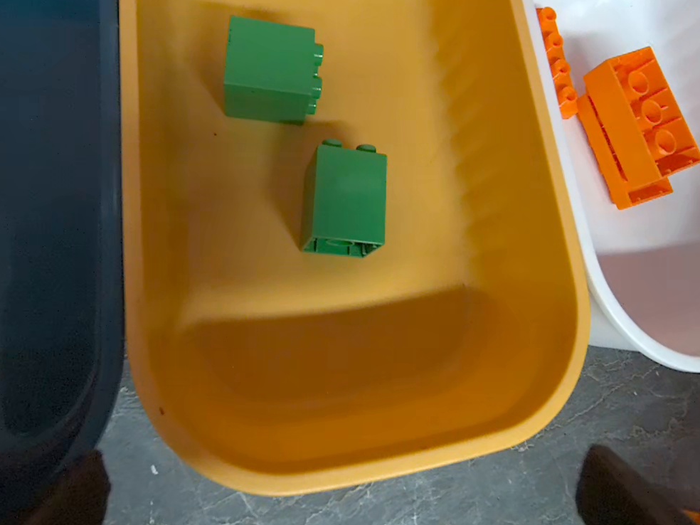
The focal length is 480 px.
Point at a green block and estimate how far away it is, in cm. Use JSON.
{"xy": [345, 174], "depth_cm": 20.6}
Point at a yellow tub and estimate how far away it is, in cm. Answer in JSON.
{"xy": [321, 373], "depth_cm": 21.3}
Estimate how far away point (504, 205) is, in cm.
22.1
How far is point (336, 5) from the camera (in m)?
0.264
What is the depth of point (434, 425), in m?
0.176
